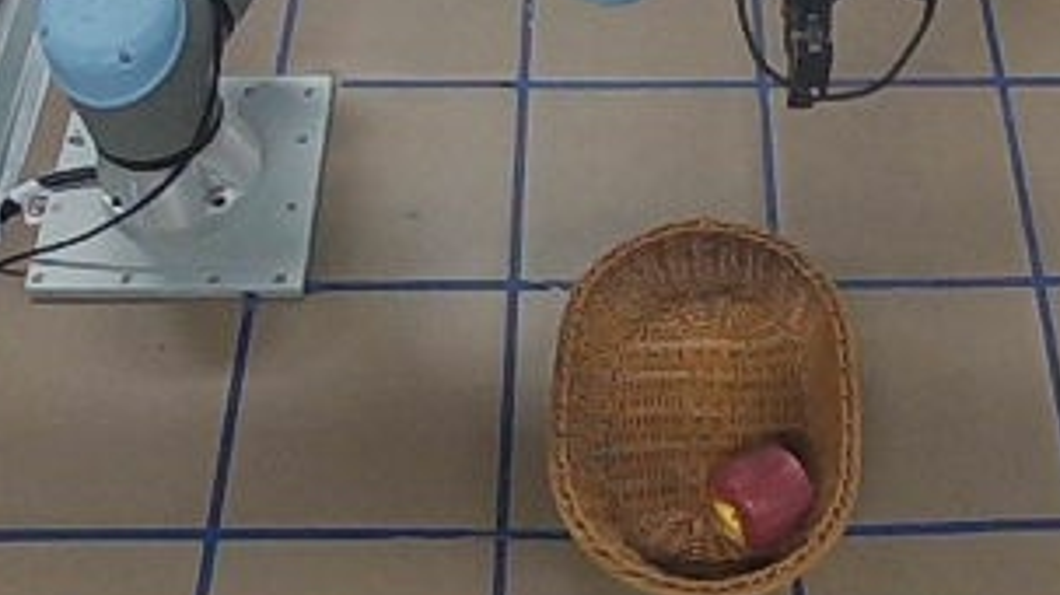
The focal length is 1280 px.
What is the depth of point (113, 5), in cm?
102.9
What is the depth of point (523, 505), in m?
1.08
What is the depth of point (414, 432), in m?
1.11
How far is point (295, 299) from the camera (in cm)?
117.6
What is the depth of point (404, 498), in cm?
108.1
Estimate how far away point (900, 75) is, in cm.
129.6
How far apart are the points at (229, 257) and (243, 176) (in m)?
0.07
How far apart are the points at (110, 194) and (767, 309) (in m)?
0.62
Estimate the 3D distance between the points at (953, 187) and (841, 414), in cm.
31.5
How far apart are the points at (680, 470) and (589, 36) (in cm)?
50.6
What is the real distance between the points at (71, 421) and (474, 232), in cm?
39.0
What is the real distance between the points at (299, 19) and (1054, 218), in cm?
79.3
